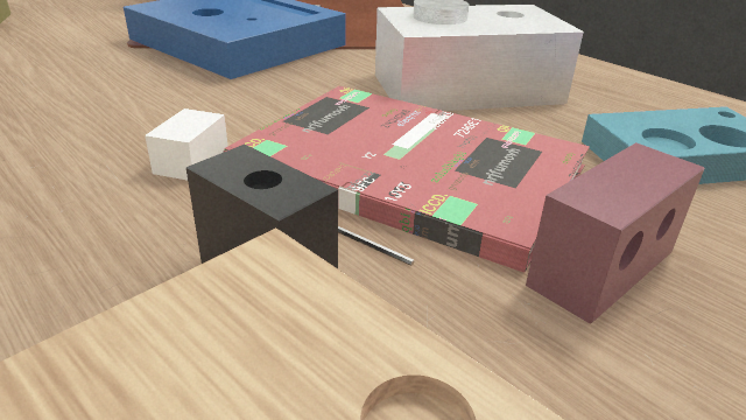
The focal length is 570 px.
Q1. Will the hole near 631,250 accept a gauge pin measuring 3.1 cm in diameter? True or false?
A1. false

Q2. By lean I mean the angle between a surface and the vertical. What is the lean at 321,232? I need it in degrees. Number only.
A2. 0

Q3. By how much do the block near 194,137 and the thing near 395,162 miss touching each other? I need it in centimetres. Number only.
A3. 1.0

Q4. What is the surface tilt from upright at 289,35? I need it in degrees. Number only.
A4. 0

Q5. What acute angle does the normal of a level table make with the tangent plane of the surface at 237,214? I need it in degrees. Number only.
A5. 0

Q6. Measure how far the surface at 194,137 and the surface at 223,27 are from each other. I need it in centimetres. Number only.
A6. 20.7

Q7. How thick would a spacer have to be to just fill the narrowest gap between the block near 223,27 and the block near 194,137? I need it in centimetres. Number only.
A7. 11.9

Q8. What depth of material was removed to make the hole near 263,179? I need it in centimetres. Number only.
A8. 0.6

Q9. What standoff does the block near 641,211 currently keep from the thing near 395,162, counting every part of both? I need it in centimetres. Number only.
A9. 0.6

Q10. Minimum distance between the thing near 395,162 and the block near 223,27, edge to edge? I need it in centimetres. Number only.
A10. 9.6

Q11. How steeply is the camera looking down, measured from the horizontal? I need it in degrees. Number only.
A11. 33

